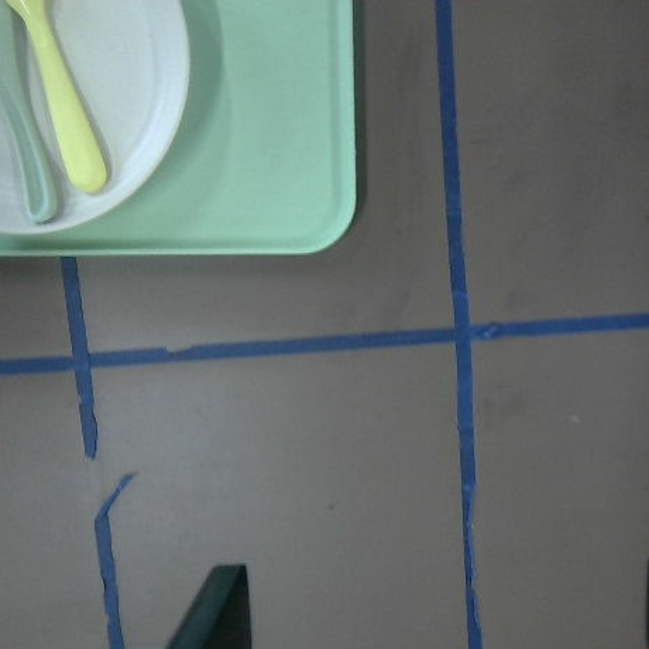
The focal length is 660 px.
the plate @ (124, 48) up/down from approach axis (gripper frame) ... up: 20.8 cm
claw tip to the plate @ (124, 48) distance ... 37.0 cm
